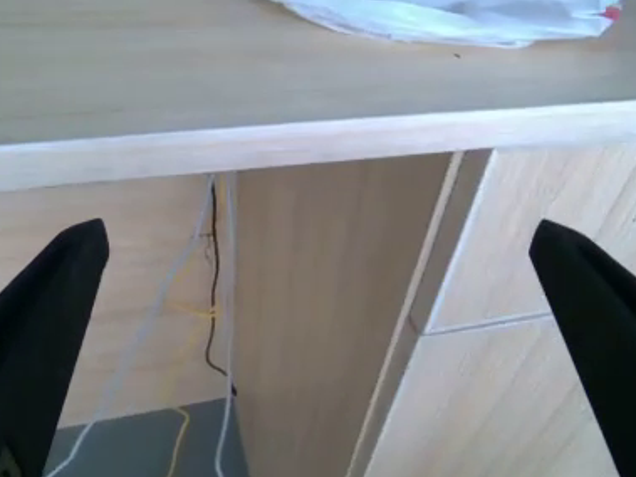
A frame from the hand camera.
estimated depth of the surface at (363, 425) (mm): 424
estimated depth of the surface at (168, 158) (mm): 206
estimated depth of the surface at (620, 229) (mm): 327
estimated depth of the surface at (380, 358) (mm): 378
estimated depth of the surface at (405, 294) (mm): 330
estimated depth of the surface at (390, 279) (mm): 349
